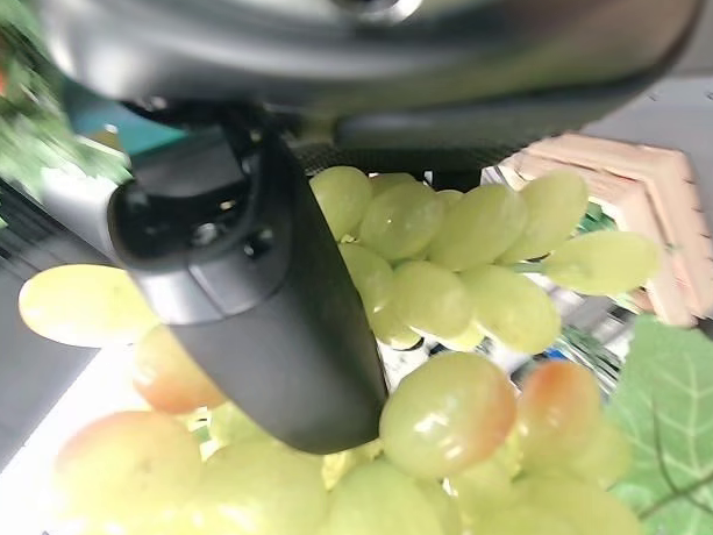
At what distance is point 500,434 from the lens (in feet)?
0.277

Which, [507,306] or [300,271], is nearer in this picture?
[300,271]

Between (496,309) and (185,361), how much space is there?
92 millimetres

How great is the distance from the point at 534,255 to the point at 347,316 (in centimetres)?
8.1

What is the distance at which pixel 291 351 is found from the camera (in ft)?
0.223

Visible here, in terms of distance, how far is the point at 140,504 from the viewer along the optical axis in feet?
0.226

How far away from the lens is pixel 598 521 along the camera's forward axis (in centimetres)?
8.5

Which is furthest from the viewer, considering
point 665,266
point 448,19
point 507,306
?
point 665,266

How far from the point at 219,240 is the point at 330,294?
0.082 ft

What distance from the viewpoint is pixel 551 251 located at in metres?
0.122

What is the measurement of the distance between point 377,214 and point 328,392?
6.4 centimetres

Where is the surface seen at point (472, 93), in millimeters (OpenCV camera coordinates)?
(18, -26, 54)

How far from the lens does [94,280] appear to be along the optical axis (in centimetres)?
9.9

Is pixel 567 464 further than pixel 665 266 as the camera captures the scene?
No

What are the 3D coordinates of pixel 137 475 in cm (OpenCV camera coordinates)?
(-4.5, 4.2, 7.0)

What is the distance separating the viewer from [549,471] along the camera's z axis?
0.094 m

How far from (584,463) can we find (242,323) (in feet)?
0.336

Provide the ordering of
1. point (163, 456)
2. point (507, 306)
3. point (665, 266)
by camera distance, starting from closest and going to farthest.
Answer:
point (163, 456), point (507, 306), point (665, 266)

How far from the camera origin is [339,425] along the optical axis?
8.0 cm

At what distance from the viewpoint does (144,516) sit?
6.9cm

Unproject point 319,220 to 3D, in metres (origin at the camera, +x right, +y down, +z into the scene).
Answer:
(-0.008, -0.010, 0.071)
